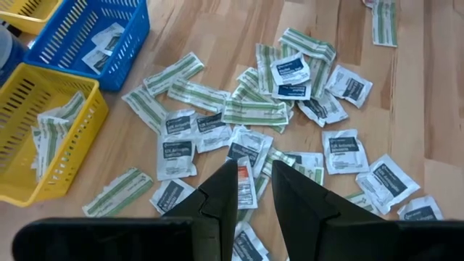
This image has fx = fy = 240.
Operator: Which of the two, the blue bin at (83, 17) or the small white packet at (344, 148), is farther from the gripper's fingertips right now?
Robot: the blue bin
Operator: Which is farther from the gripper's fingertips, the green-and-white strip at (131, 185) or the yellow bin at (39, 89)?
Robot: the yellow bin
